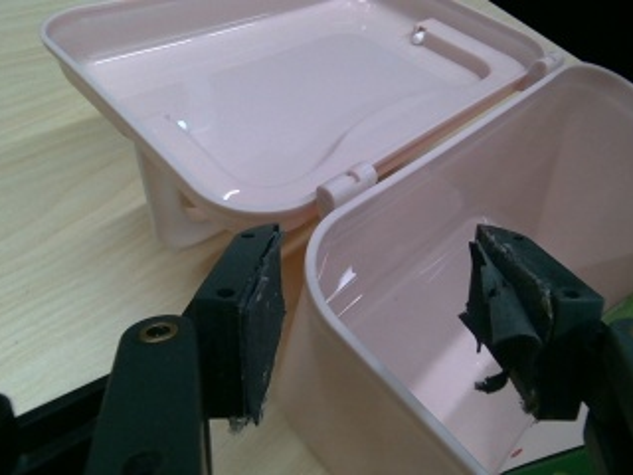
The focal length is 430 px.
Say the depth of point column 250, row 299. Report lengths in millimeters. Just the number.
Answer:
76
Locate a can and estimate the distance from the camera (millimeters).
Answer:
No can visible
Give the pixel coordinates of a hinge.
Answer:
column 349, row 183
